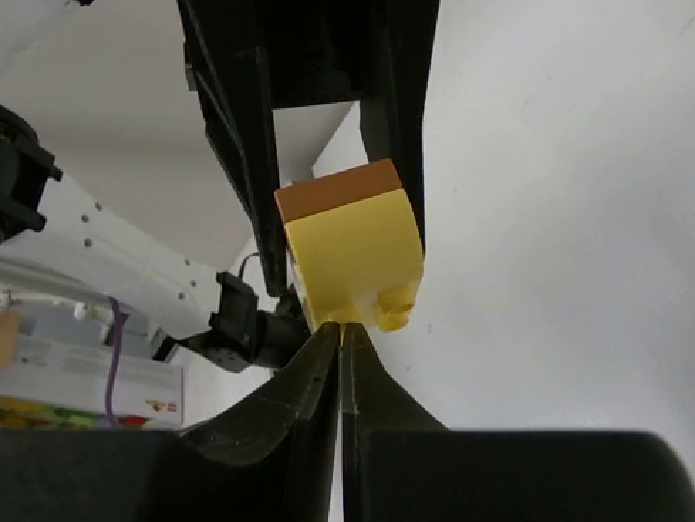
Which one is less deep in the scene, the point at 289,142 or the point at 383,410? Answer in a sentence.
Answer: Of the point at 289,142 and the point at 383,410, the one in front from the camera's view is the point at 383,410.
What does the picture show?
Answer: Black gripper fingers hold a yellow and brown block above a white surface, with robot arm parts and a box in the background.
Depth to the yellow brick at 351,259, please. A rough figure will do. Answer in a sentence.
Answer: Measured from the camera, the yellow brick at 351,259 is 14 cm away.
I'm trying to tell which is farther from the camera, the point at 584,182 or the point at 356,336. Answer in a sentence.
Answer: Of the point at 584,182 and the point at 356,336, the camera is farther from the point at 584,182.
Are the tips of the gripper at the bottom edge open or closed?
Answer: Closed or nearly closed
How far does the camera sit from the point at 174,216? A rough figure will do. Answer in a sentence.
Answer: The camera sees the point at 174,216 at a depth of 85 cm.
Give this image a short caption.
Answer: Robot grippers handling a toy block
